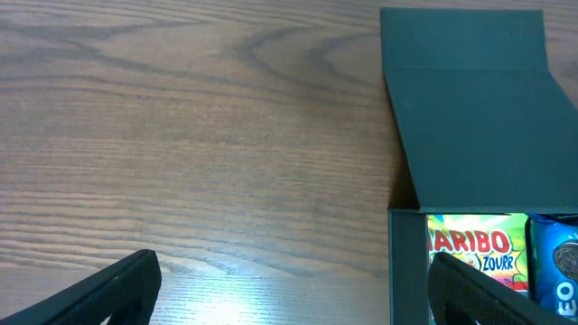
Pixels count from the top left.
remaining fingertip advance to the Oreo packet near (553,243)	15.1 cm
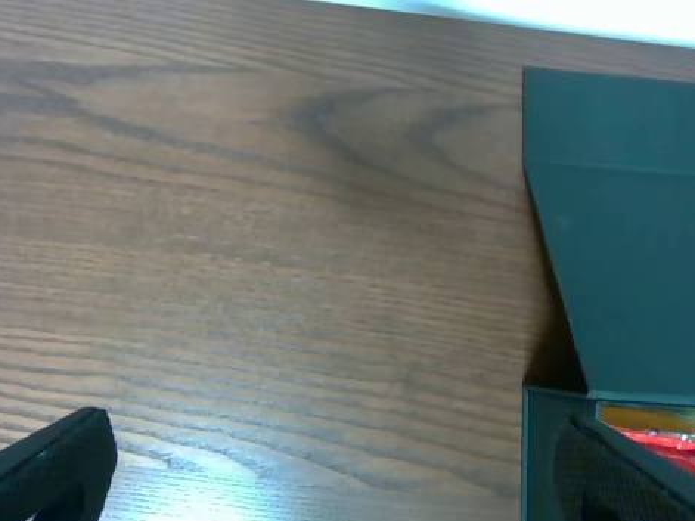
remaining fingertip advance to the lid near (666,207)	25.7 cm
